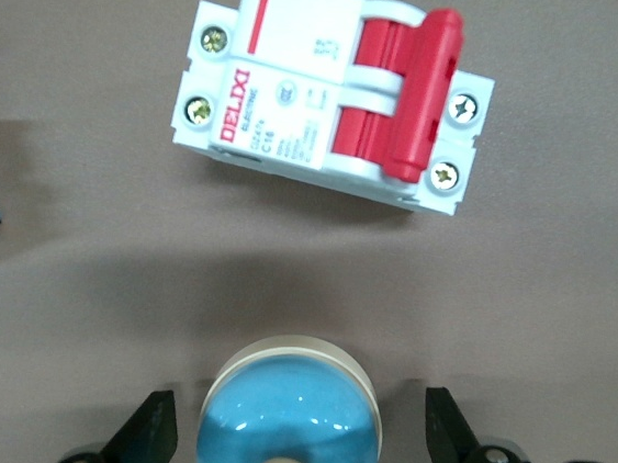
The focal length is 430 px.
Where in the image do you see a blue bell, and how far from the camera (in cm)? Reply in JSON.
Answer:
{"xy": [290, 422], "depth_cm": 12.3}

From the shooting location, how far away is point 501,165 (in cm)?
14.6

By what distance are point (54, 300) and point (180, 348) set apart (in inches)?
1.90

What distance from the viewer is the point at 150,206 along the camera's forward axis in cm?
15.2

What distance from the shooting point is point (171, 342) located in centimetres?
15.5

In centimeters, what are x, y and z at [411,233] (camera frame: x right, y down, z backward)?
(3.6, 0.1, -14.9)

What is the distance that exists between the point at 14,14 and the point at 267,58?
119 mm

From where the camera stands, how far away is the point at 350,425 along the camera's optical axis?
126mm

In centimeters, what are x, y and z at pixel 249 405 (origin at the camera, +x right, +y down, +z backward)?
(-1.8, 5.2, -12.6)

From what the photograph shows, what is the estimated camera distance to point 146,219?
5.98 inches

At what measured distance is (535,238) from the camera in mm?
147

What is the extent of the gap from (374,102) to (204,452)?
0.112 metres

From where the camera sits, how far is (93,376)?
156 millimetres

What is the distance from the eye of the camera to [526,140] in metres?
0.146

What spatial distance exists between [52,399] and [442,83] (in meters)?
0.169
